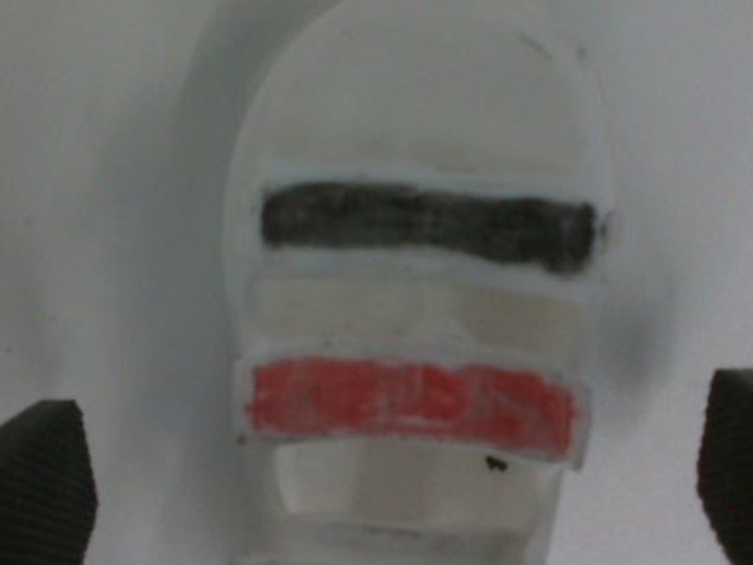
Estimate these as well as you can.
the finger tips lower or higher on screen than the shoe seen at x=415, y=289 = lower
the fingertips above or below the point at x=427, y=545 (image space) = above
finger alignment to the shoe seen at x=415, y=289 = right: 0 centimetres; up: 3 centimetres
